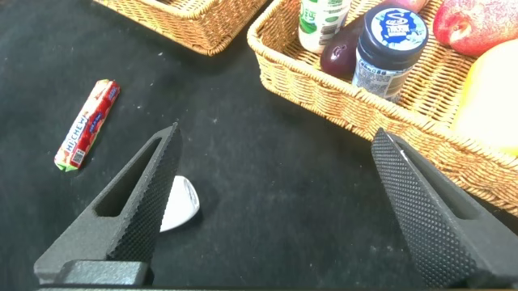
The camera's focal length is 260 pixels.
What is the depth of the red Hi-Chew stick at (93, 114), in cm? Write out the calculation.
True size ≈ 13.2 cm
Opposite edges: (63, 169), (112, 80)
Apparent size = √((112 - 63)² + (169 - 80)²) = 102 px
Depth = focal length × true size / apparent size = 260 × 13.2 / 102 = 33.6 cm
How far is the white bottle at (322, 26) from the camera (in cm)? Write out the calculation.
True size ≈ 4.5 cm
Opposite edges: (299, 26), (341, 26)
Apparent size = 341 - 299 = 42 px
Depth = focal length × true size / apparent size = 260 × 4.5 / 42 = 27.9 cm
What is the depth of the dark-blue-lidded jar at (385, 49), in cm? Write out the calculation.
True size ≈ 4.7 cm
Opposite edges: (359, 38), (416, 62)
Apparent size = √((416 - 359)² + (62 - 38)²) = 62 px
Depth = focal length × true size / apparent size = 260 × 4.7 / 62 = 19.7 cm
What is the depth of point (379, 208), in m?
0.233
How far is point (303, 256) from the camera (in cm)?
23.1
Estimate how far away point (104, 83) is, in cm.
36.3
